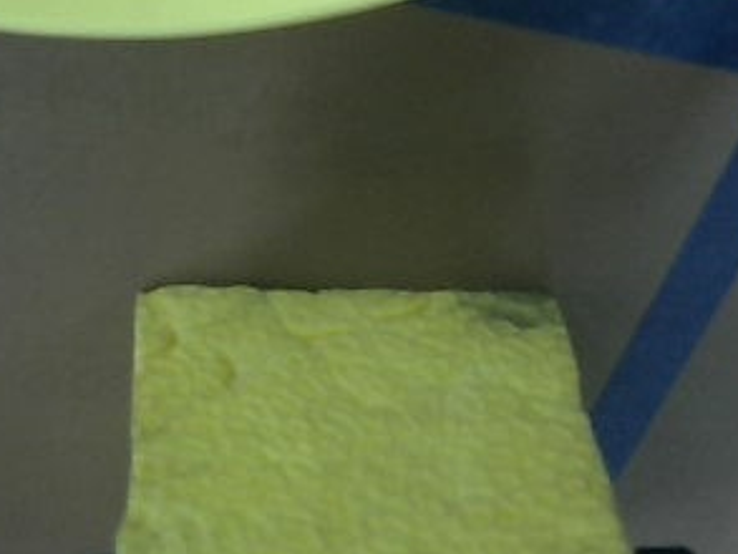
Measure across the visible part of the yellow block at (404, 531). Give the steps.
Physical size ≈ 5.7 cm
Edge pixels: (119, 531), (623, 531)
Size in pixels = 623 - 119 = 504 px
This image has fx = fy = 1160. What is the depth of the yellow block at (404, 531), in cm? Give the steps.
Depth = focal length × physical size / size in pixels = 1160 × 5.7 / 504 = 13.1 cm
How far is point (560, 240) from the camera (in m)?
0.162
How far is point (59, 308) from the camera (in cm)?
16.5
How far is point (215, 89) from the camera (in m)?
0.146
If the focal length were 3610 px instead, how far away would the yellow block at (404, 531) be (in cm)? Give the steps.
Depth = focal length × physical size / size in pixels = 3610 × 5.7 / 504 = 40.8 cm
